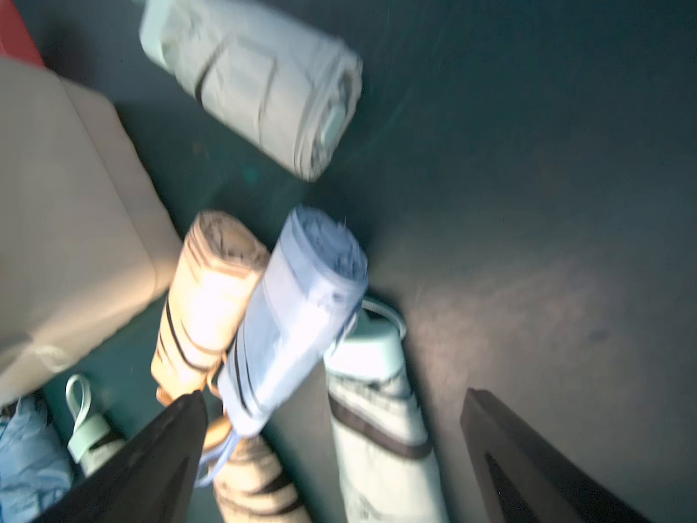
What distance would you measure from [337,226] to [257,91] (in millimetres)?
88

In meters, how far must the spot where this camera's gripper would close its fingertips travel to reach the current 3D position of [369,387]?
0.10

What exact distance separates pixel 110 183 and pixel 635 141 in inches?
12.50

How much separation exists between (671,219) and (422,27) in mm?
154

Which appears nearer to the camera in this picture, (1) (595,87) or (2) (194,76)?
(1) (595,87)

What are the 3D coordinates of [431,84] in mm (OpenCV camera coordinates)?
(47, -95, 169)

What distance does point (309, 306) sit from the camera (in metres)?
0.16

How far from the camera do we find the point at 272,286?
180 millimetres

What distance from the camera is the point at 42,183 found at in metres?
0.16

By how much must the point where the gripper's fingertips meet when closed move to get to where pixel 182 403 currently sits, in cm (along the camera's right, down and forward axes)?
(-4.3, -0.8, -1.2)

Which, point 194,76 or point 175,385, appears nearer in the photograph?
point 194,76

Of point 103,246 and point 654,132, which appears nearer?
point 654,132

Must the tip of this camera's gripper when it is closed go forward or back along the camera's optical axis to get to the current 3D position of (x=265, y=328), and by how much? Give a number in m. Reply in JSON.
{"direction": "forward", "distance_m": 0.087}

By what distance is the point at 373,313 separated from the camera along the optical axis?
0.656ft

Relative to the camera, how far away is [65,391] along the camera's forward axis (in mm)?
350

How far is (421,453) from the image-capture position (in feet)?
0.64

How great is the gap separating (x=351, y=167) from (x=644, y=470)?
224mm

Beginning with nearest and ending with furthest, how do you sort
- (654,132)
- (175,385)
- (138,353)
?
(654,132) < (175,385) < (138,353)

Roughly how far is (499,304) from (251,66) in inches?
7.69

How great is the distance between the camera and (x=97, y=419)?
12.87 inches

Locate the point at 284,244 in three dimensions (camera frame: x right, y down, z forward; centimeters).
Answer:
(-3.9, -1.0, 17.5)

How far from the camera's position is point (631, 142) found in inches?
5.84

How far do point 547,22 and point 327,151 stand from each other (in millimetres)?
127

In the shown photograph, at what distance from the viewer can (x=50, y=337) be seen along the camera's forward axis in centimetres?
14.4

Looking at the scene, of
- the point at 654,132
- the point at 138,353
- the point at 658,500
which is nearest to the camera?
the point at 654,132

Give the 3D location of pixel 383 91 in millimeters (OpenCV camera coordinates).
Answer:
(21, -97, 178)

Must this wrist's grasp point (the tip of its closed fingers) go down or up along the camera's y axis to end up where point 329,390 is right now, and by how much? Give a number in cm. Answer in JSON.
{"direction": "down", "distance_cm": 3.6}
